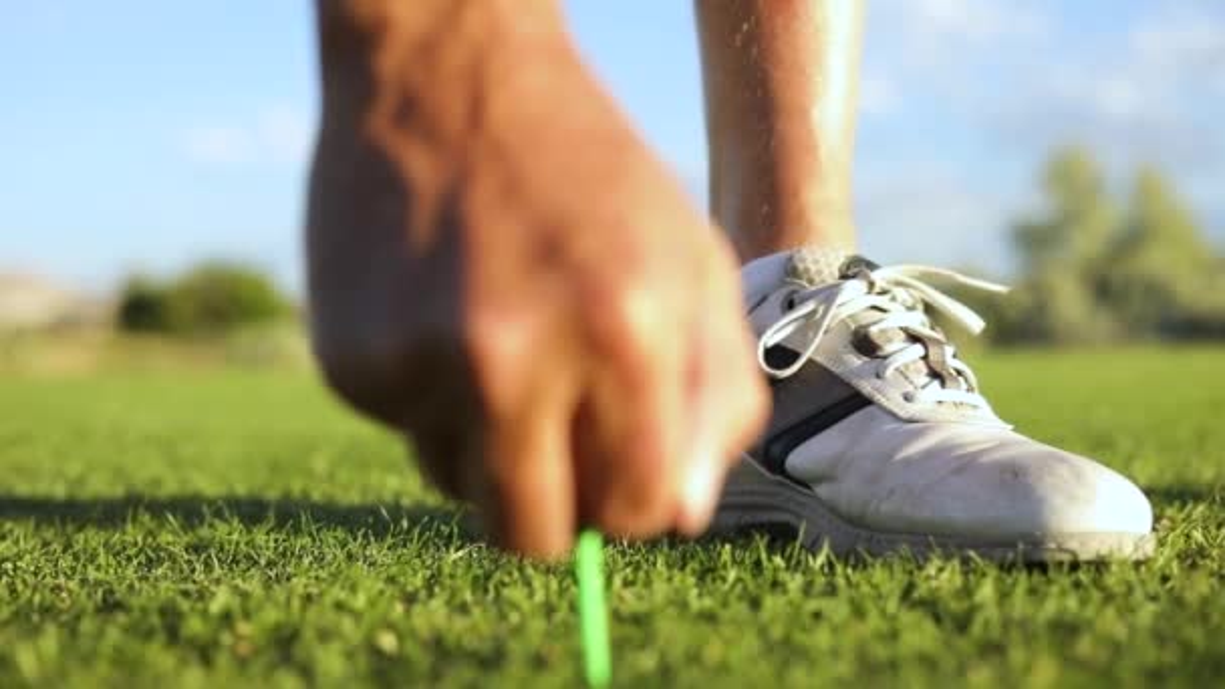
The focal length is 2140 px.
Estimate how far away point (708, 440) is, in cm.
70.2
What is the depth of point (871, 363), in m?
1.16
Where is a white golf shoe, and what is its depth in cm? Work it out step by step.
Location: (905, 430)
Edge pixels: (748, 309), (1147, 555)
Apparent size = sqrt((1147 - 748)^2 + (555 - 309)^2) = 469 px
Real size ≈ 25.0 cm
Depth = focal length * real size / apparent size = 2140 * 25.0 / 469 = 114.1 cm
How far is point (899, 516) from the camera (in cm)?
108.0
